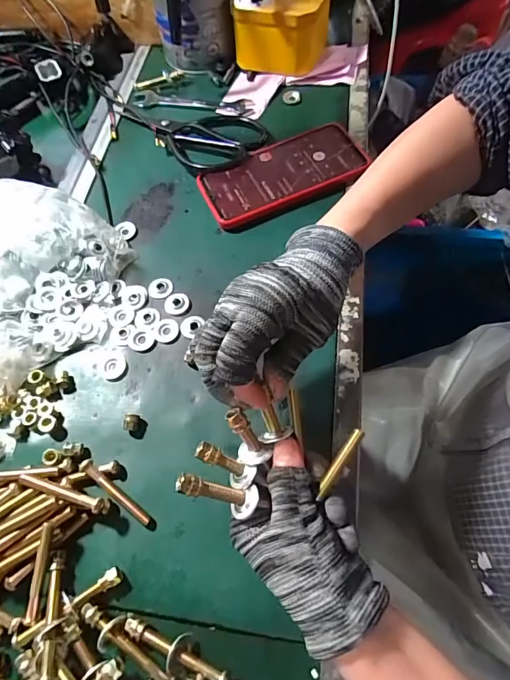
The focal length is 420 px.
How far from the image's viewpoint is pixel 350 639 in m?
0.201

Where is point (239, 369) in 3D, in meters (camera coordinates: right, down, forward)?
(-0.008, 0.015, 0.214)

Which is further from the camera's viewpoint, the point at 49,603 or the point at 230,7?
the point at 230,7

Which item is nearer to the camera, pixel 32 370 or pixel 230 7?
pixel 32 370

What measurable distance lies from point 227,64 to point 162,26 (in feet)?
0.280

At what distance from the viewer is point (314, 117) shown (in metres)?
0.466

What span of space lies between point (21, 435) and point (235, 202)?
0.277 meters

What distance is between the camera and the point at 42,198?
1.274 ft

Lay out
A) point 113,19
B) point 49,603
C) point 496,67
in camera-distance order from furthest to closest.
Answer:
point 113,19
point 496,67
point 49,603

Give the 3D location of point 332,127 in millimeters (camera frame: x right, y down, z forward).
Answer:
(83, -228, 444)

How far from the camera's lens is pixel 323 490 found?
0.793 ft

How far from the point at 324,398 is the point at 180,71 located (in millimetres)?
453

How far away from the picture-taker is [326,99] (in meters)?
0.483

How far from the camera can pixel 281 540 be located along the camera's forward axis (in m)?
0.220

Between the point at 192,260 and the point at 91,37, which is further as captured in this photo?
the point at 91,37

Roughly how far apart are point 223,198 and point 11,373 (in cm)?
24.7

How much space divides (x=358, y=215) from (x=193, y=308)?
0.163 metres

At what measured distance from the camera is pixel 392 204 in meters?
0.281

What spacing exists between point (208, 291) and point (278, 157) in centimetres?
16.9

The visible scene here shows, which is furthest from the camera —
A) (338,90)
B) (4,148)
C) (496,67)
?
(338,90)

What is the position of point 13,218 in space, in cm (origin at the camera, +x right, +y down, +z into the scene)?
(-22.1, -11.2, 38.1)

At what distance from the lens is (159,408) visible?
0.333 metres

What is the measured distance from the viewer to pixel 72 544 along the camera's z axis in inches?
11.31
